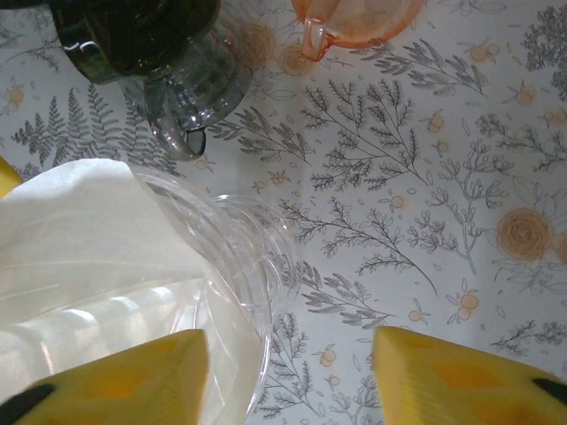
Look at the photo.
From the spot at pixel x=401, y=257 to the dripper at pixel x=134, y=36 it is 23.1 cm.
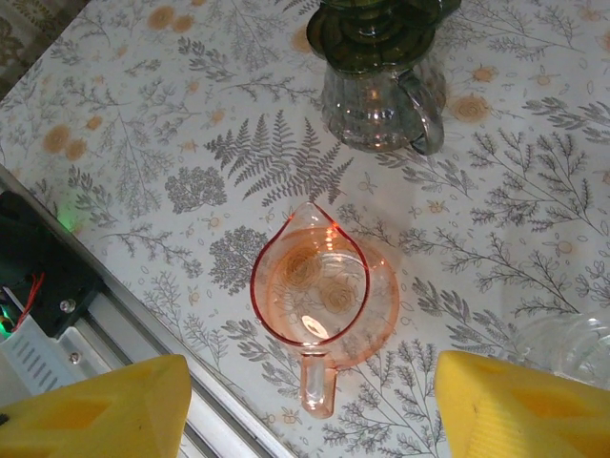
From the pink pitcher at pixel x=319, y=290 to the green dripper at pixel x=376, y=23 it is 20.0 cm.
